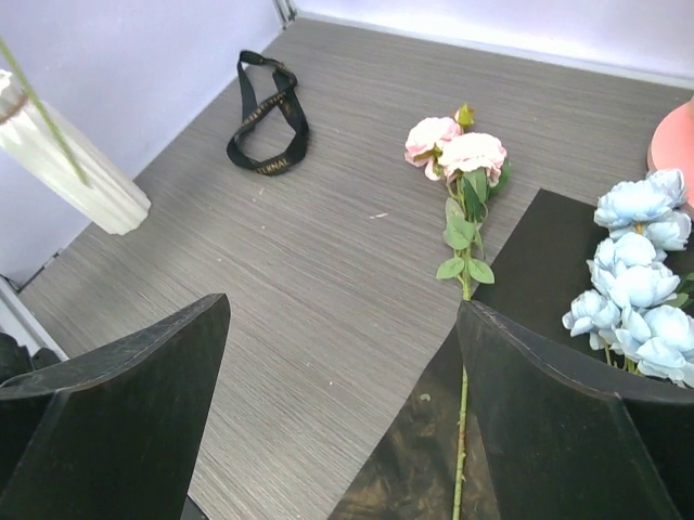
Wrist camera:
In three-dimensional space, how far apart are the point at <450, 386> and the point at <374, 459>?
About 0.100 meters
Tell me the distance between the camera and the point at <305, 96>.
About 0.695 meters
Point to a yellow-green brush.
I can't tell, because I don't see any yellow-green brush.
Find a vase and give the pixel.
<65, 163>
